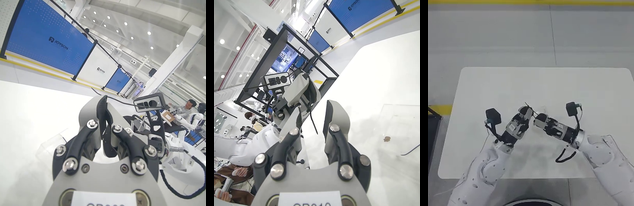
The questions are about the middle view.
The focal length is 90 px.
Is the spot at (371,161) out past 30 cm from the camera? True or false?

false

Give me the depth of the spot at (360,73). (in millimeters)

roughly 398 mm

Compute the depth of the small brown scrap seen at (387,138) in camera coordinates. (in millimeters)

roughly 201 mm

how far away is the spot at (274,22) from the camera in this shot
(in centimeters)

roughly 266.6 cm

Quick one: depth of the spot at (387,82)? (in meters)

roughly 0.270 m

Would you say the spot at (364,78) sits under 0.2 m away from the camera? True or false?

false

